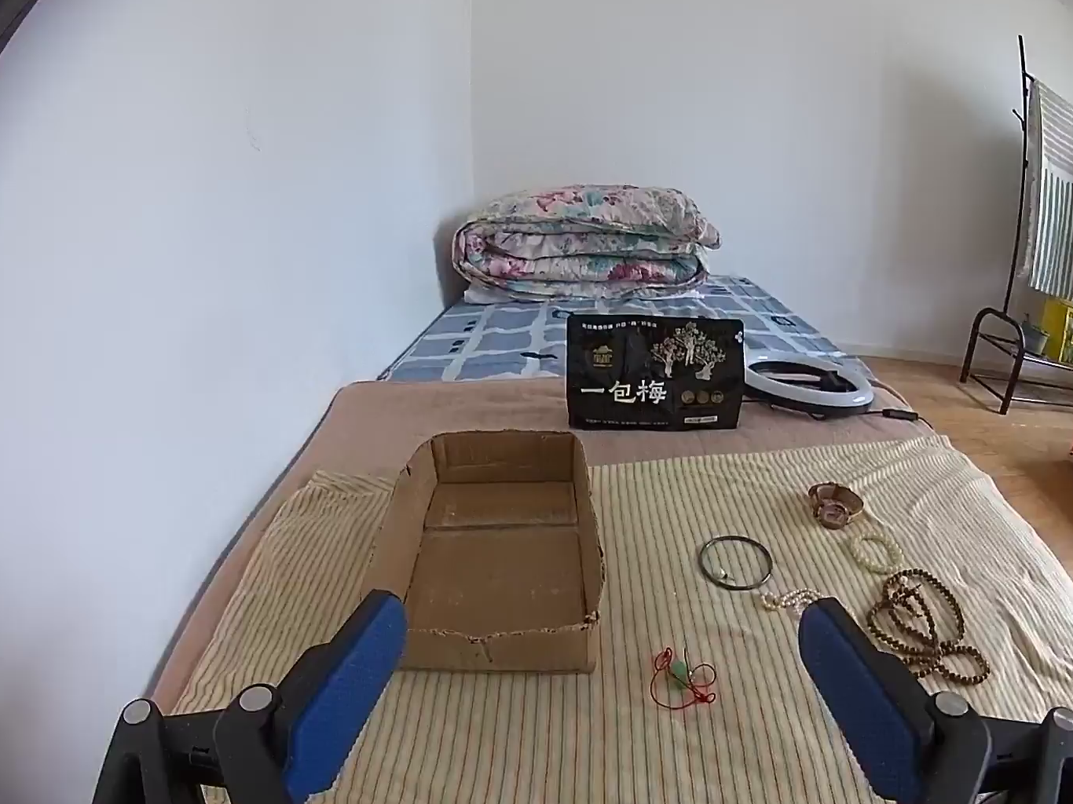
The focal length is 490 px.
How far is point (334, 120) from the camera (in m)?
0.57
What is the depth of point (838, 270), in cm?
173.8
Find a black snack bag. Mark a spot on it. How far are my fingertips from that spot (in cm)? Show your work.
Where the fingertips would meet: pixel (595, 588), depth ≈ 13.1 cm
Black snack bag: pixel (635, 368), depth ≈ 62.4 cm
Forward = object depth - fingertip depth = 62.4 - 13.1 = 49.3 cm
Right of the fingertips ≈ 5.1 cm
Down from the fingertips ≈ -15.6 cm
Distance = √(forward² + right² + down²) = √(49.3² + 5.1² + (-15.6)²) = 52.0 cm
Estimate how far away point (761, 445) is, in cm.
62.0
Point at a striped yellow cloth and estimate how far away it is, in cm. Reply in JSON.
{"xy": [474, 786], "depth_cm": 25.6}
